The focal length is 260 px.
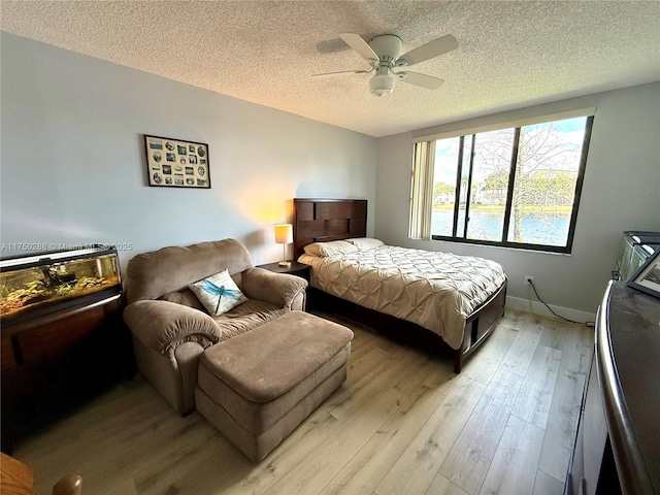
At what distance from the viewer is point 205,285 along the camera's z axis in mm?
2207

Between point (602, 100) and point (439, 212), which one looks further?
point (439, 212)

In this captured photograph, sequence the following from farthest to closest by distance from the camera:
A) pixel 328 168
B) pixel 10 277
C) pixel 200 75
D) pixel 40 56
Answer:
pixel 328 168, pixel 200 75, pixel 40 56, pixel 10 277

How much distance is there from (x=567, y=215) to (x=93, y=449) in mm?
4536

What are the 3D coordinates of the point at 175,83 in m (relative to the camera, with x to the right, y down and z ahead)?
(-1.37, -1.46, 2.35)

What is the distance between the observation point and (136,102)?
2.17 meters

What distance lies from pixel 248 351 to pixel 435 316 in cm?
147

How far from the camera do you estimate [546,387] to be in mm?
1977

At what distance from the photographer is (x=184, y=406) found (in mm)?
1668

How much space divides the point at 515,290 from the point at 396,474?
2.90 metres

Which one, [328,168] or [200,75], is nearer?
[200,75]

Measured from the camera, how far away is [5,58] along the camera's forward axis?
1648 mm

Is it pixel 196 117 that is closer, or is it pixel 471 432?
pixel 471 432

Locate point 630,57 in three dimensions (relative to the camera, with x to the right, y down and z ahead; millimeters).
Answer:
(2236, -1415, 1970)

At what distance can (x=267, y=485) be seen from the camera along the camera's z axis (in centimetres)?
131

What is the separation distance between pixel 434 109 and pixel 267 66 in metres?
2.01

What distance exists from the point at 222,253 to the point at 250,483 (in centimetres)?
173

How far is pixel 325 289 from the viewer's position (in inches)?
120

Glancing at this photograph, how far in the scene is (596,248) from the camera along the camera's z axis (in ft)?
9.23

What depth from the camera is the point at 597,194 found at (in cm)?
275

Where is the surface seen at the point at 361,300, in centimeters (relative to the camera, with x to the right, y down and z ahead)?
(32, 54, 270)

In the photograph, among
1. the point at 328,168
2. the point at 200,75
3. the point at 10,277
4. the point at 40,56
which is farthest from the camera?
the point at 328,168

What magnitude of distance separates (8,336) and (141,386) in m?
0.87
